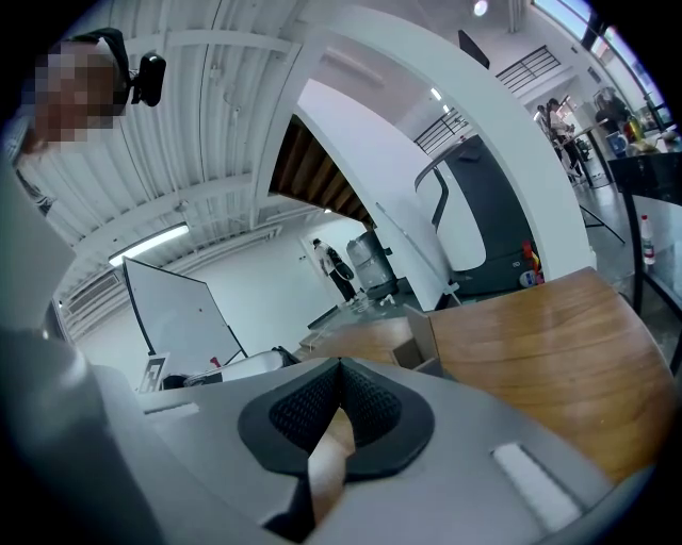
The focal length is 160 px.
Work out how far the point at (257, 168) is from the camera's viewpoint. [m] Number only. 1.63
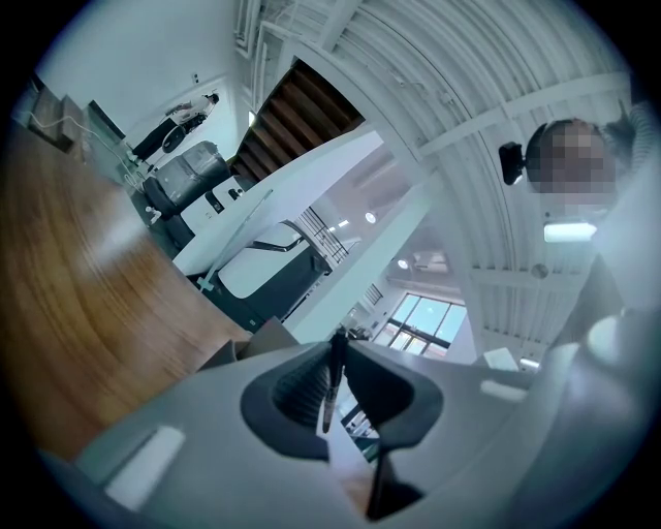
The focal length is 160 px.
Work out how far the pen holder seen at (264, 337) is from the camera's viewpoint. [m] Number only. 0.25
